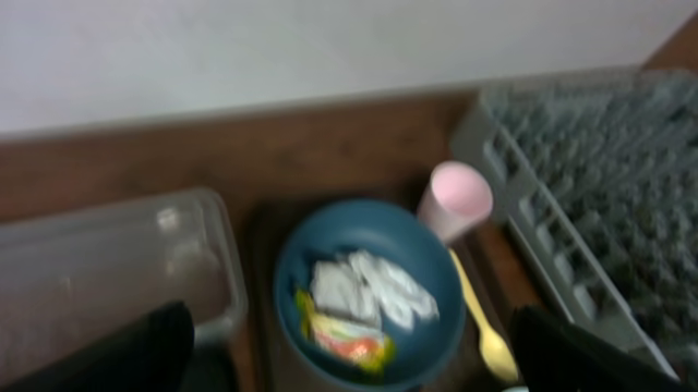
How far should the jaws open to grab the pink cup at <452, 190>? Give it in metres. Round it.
approximately 0.09 m

